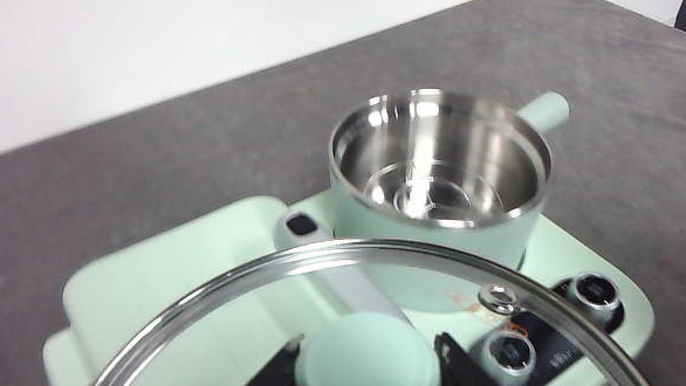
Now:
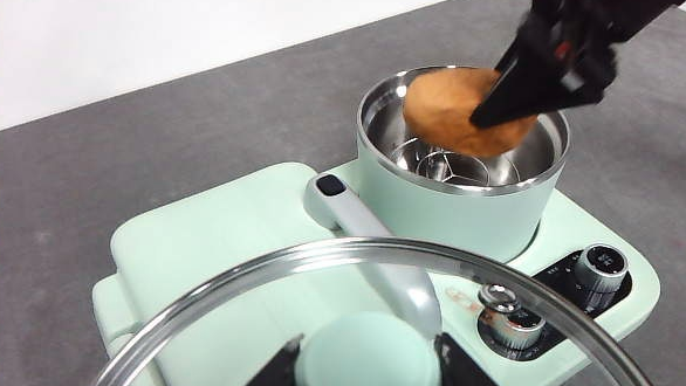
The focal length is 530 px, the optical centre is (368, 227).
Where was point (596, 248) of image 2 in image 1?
[586, 278]
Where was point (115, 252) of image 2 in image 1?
[68, 303]
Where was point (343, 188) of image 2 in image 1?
[315, 227]
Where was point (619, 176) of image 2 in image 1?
[602, 194]
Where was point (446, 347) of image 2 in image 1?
on the gripper
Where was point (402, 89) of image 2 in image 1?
[374, 116]
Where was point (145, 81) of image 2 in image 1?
[107, 111]
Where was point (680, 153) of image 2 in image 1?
[662, 168]
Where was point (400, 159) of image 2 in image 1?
[376, 190]
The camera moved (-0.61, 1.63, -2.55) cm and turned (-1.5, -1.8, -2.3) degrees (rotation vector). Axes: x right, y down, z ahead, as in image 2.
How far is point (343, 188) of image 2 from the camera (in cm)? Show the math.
Same point in image 1: (315, 227)
Lens distortion: small
Corrected for the turn = (315, 227) rotated by (1.5, 1.8, 2.3) degrees = (332, 211)
Disparity in y = 211 − 188 = 23 px
Pixels from centre = 211 − 227 = -16 px
Depth = (focal length × move down − pixels from centre × move ahead) / disparity = (530 × 1.63 − (-16) × (-2.55)) / 23 = (863.9 − 40.8) / 23 = 823.1 / 23 = 35.8 cm
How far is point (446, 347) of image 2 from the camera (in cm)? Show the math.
Same point in image 1: it moves with the camera, so can't triangulate
Depth by eye ≈ 11.2 cm
